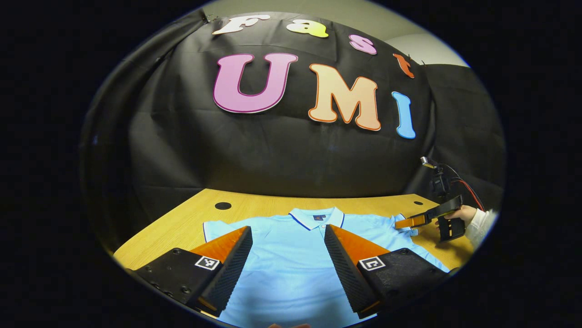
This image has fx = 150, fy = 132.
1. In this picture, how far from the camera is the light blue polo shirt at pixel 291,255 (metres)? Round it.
I'd estimate 0.23 m.
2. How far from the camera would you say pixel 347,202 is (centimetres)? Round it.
Approximately 49 cm.
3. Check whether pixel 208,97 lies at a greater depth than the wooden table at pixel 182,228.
Yes.
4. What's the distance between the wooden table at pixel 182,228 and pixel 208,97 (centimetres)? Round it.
It comes to 50 cm.
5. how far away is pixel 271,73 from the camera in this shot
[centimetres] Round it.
42 cm, roughly.
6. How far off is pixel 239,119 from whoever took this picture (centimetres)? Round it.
Maybe 46 cm.
